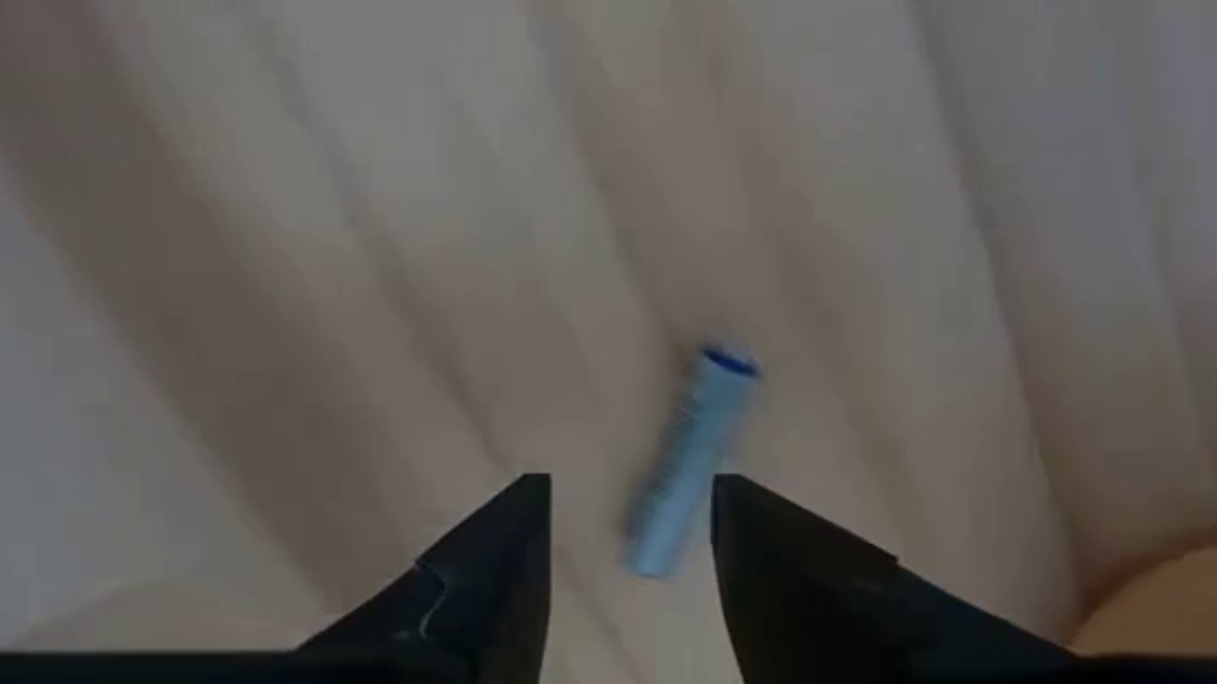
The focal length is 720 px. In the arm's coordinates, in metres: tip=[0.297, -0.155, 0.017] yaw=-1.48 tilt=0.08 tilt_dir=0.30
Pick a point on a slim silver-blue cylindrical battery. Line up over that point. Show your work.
Slim silver-blue cylindrical battery: at (667, 516)
Where the gripper would land: (617, 442)
Gap right in the image ≈ 0.011 m
Gap up in the image ≈ -0.015 m
Image right, in the arm's axes = (cos(yaw), sin(yaw)) = (cos(-1.48), sin(-1.48)) = (0.091, -0.996)
Image up, in the arm's axes = (-sin(yaw), cos(yaw)) = (0.996, 0.091)
Move = gap right × image right + gap up × image up = 0.011 × (0.091, -0.996) + (-0.015) × (0.996, 0.091) = (-0.014, -0.012) m
Target = tip + move = (0.297, -0.155) + (-0.014, -0.012) = (0.283, -0.167) m
Length of the move = √((-0.014)² + (-0.012)²) = 0.018 m
Lined up before the move (within 0.02 m)? 0.018 < 0.02, so yes
